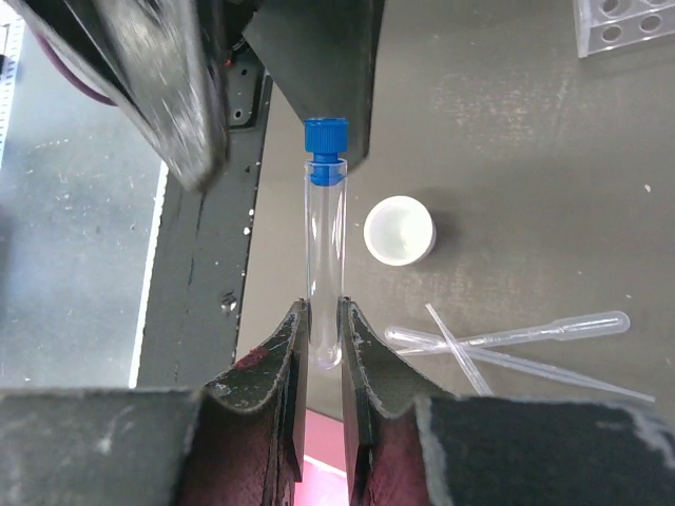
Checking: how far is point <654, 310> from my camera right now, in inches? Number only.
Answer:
9.0
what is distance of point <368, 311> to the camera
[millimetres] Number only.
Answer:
309
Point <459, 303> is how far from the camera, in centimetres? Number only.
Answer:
27.9
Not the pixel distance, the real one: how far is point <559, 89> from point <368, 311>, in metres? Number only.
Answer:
0.196
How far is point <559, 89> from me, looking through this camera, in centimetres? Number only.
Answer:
26.3
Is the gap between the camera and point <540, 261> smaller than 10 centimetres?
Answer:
No
